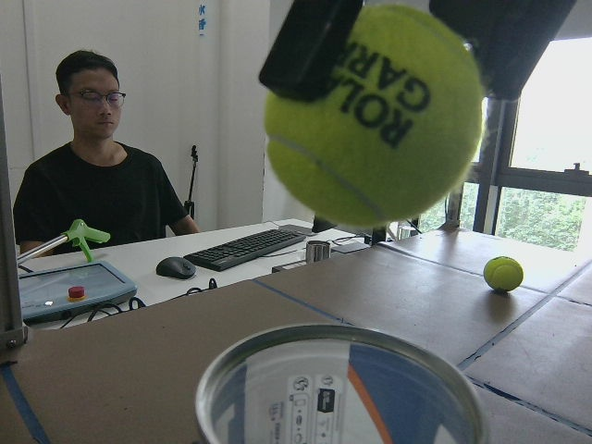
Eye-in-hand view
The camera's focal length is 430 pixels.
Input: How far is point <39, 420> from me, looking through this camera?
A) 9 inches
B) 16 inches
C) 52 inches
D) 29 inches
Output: B) 16 inches
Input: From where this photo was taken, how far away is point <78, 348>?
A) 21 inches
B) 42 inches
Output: A) 21 inches
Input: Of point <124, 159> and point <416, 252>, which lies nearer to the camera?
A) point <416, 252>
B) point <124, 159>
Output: A) point <416, 252>
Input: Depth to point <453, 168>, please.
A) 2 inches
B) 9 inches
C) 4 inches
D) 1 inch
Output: C) 4 inches
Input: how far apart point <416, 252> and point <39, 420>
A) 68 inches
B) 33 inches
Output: B) 33 inches
